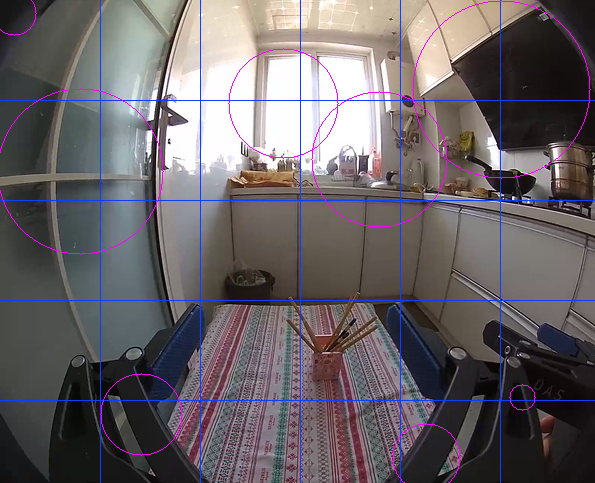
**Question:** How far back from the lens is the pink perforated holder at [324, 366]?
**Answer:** 48.5 centimetres

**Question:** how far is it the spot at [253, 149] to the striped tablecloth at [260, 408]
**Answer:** 171.7 centimetres

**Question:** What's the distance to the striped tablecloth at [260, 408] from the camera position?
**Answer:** 40.2 centimetres

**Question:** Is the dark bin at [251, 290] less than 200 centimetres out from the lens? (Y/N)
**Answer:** Y

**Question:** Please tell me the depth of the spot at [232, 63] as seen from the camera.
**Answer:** 103.6 centimetres

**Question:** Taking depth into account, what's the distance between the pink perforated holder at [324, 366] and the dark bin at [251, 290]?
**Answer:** 71.3 centimetres

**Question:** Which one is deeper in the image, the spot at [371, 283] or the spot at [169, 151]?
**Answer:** the spot at [371, 283]

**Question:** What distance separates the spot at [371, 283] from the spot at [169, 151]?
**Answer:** 132.2 centimetres

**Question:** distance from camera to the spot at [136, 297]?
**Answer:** 34.5 centimetres

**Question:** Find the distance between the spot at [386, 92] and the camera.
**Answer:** 148.8 centimetres

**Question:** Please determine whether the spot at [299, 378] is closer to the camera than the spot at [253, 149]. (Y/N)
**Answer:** Y

